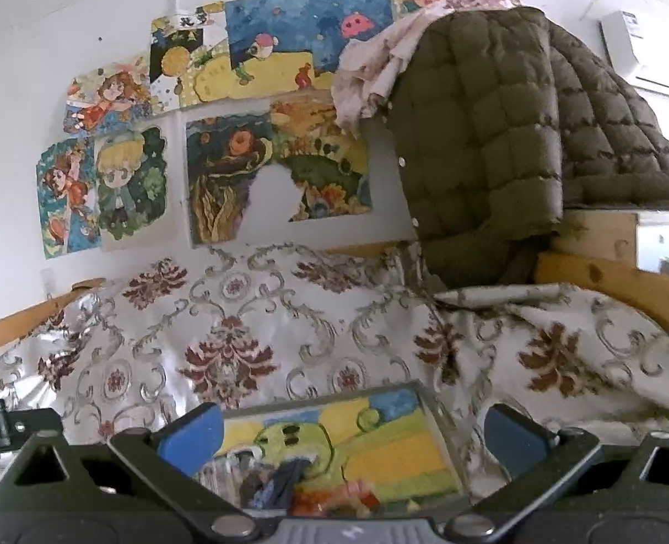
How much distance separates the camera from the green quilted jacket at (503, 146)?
Around 24.8 inches.

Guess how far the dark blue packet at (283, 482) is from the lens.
Around 14.9 inches.

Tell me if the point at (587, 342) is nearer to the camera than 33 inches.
Yes.

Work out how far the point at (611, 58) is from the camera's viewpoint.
Around 44.0 inches.

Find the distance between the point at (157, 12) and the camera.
Around 41.5 inches.

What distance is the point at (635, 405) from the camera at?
Around 12.2 inches.

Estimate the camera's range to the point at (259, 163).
Around 44.8 inches.

